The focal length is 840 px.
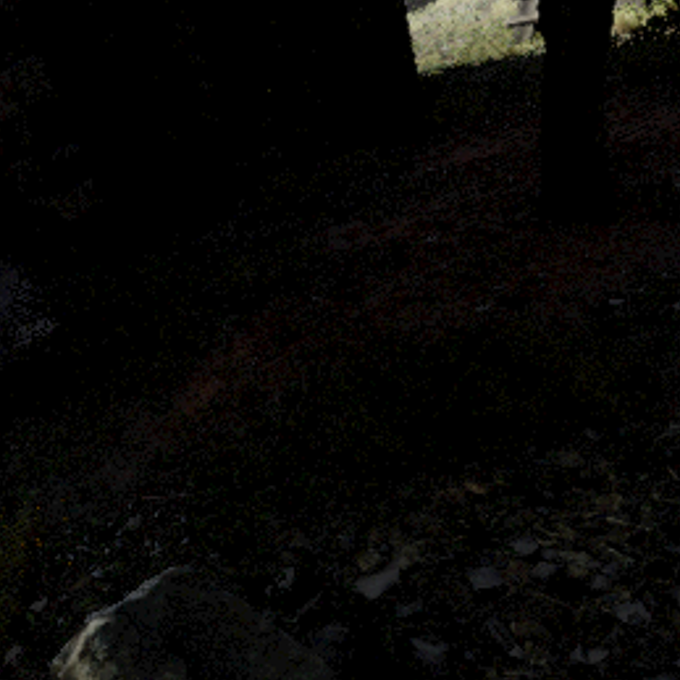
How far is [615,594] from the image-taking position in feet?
11.7

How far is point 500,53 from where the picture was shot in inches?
531

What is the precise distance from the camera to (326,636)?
3.65 m

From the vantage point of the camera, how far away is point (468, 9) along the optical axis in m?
18.9
